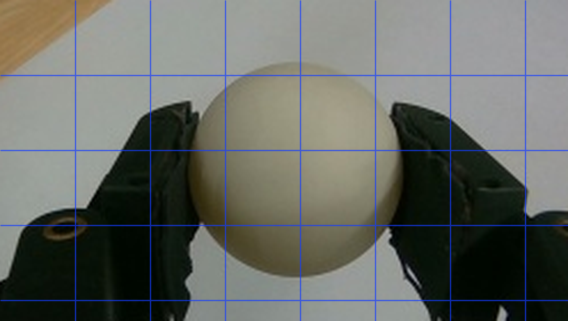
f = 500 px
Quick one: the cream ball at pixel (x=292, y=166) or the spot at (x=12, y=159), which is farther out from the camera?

spot at (x=12, y=159)

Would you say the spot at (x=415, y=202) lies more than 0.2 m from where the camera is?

no

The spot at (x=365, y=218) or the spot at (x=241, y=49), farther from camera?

spot at (x=241, y=49)

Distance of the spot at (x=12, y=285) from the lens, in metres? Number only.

0.059

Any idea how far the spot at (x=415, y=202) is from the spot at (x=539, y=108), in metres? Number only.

0.269

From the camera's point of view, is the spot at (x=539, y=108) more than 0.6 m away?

no

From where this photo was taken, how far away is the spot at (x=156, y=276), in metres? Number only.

0.077

